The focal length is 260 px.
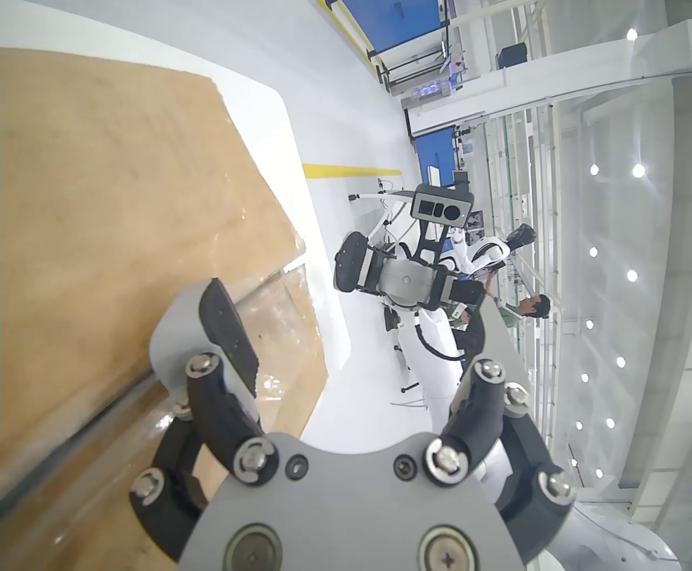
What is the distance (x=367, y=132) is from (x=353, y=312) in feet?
7.444

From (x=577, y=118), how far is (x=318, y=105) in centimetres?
581.3

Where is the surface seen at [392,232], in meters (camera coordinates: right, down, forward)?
(0.532, -0.692, 3.307)

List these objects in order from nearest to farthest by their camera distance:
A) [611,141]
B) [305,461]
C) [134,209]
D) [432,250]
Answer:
1. [305,461]
2. [134,209]
3. [432,250]
4. [611,141]

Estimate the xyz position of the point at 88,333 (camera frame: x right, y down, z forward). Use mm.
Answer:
(-84, 15, 77)

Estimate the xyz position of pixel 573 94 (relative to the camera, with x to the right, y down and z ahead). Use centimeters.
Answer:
(354.7, -307.9, 375.8)

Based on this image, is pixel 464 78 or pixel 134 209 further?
pixel 464 78

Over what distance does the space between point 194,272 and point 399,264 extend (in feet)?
0.665

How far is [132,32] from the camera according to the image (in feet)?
0.763

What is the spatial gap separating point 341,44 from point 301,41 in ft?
3.469

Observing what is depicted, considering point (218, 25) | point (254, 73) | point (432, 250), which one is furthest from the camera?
point (254, 73)

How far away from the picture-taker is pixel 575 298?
579.1 centimetres

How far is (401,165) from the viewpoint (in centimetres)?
444.7

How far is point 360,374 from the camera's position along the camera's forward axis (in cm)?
234.3

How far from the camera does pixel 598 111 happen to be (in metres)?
4.330

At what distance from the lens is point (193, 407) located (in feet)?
0.223

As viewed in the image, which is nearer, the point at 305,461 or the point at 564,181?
the point at 305,461

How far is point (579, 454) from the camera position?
19.827ft

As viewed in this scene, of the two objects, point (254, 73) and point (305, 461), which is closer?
point (305, 461)

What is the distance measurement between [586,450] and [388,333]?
7010 millimetres

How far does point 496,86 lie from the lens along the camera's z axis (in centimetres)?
437.7

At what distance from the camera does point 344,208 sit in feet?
7.446

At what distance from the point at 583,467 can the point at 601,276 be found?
4.767 metres
